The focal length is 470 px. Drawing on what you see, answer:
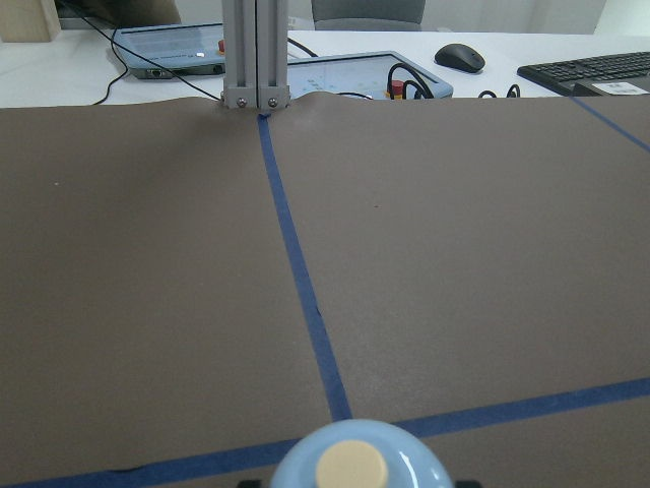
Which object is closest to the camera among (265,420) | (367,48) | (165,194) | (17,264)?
(265,420)

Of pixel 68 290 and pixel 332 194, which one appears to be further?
pixel 332 194

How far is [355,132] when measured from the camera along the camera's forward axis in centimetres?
46.1

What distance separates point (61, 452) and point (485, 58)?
1.079 metres

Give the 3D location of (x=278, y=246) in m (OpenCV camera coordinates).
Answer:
(-0.031, 0.000, 0.317)

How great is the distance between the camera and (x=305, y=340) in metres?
0.256

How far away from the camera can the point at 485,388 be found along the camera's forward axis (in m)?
0.239

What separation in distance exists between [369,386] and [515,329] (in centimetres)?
9.7

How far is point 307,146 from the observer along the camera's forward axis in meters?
0.432

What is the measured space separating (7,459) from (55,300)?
0.310 feet

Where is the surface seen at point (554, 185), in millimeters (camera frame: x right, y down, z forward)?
(197, -52, 405)

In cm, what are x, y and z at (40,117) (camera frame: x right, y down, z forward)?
(-27.0, -12.2, 44.5)

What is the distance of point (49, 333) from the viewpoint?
24.9 centimetres

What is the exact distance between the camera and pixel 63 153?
0.397 metres

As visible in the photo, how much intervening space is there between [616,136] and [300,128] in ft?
1.095

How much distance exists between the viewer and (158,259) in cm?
30.0

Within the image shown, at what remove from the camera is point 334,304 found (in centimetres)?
27.8

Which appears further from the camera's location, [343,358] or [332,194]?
[332,194]

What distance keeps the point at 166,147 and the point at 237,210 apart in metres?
0.117

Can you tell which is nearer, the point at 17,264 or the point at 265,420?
the point at 265,420

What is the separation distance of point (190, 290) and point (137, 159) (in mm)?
170

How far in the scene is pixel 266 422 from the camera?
8.53 inches

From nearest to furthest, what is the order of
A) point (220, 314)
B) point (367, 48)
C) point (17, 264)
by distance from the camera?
point (220, 314) → point (17, 264) → point (367, 48)
